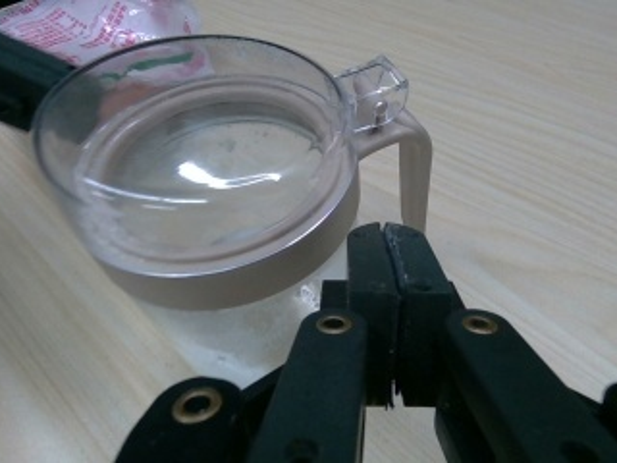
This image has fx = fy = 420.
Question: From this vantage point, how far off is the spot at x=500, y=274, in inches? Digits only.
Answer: 7.5

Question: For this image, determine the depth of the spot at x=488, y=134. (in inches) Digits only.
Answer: 9.9

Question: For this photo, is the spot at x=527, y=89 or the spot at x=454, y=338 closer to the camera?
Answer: spot at x=454, y=338

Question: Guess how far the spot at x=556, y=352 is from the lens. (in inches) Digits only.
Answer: 6.5

